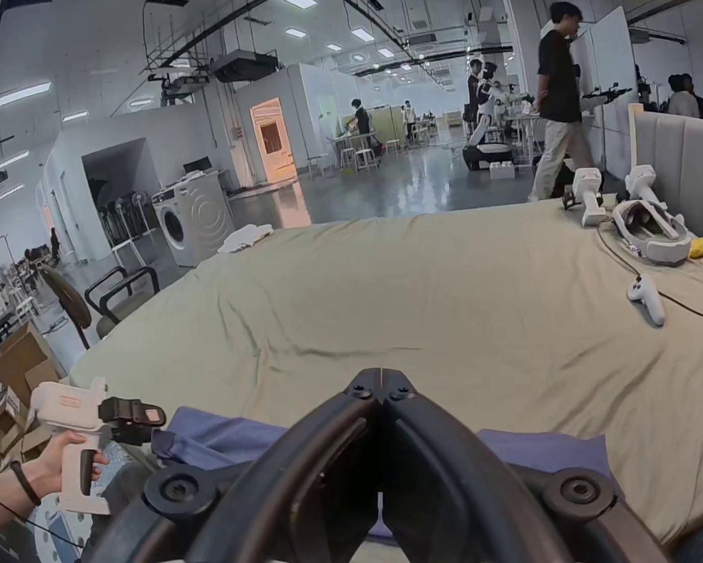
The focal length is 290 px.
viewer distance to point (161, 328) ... 0.82 meters
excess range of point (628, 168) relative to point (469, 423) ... 1.39 meters
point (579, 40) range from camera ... 1.88 meters
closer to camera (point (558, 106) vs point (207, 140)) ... point (558, 106)
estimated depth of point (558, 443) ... 0.27 meters
